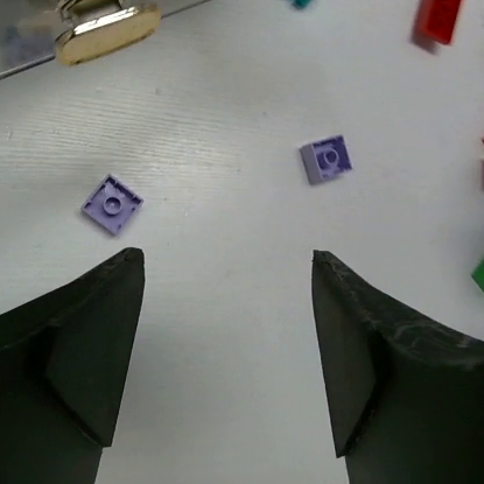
Jaw opening for the purple brick at (112, 204)?
A: 3.1 centimeters
B: 7.2 centimeters
C: 4.7 centimeters

A

